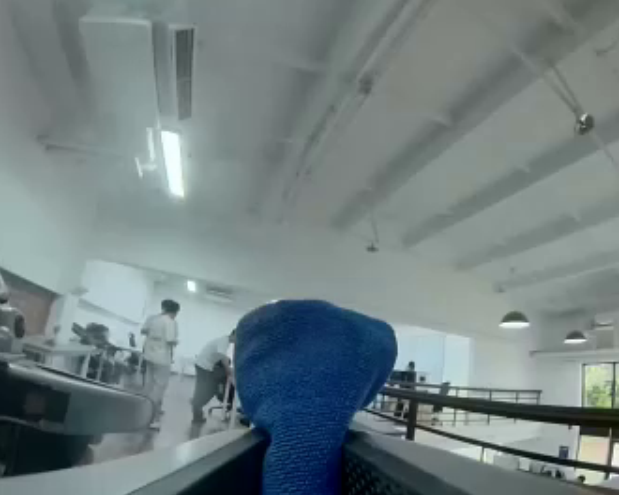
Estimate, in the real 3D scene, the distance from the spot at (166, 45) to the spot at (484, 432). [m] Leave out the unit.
7.463
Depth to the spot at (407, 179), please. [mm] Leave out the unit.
3413
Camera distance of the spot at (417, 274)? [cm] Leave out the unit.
497.9
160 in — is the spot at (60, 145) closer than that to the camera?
yes
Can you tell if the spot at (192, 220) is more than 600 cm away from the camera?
no
